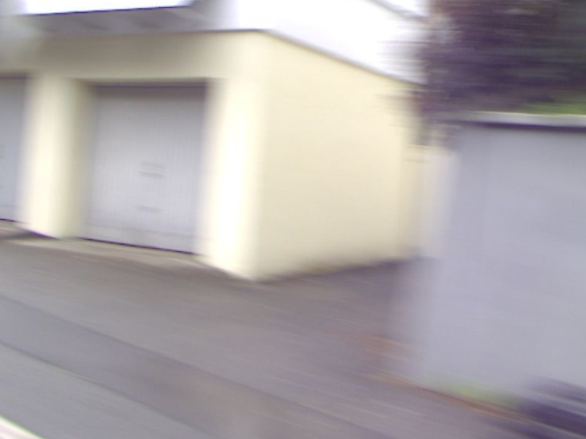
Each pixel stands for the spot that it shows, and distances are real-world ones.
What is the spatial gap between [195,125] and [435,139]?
4878 millimetres

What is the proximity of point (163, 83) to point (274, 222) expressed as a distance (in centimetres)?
233

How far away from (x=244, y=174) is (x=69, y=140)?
2.97 metres

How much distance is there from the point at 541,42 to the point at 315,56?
4778 mm

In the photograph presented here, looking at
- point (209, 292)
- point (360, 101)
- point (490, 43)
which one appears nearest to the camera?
point (490, 43)

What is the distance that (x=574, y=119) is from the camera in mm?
4519

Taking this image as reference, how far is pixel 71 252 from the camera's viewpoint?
945 cm

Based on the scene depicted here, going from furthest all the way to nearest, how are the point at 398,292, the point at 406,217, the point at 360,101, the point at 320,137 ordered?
the point at 406,217 → the point at 360,101 → the point at 320,137 → the point at 398,292

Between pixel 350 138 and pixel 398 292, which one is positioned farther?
pixel 350 138

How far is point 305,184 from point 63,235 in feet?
10.9

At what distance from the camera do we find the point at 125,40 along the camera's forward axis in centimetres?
1003

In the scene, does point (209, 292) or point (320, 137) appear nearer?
point (209, 292)

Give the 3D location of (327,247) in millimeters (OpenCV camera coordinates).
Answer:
(459, 341, 10204)

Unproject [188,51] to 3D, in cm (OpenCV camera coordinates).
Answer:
(-120, -189, 942)

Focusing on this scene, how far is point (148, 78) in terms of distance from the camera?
9801mm

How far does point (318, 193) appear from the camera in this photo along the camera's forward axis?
9962 mm

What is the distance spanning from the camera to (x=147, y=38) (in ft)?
32.2

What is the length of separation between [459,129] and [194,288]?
3878 mm

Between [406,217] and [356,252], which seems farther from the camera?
[406,217]

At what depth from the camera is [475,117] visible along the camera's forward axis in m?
5.00

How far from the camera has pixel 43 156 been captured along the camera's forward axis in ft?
35.5

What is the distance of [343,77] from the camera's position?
33.5ft

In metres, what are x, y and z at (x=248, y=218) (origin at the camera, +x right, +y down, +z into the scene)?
(-0.46, -0.01, 8.91)
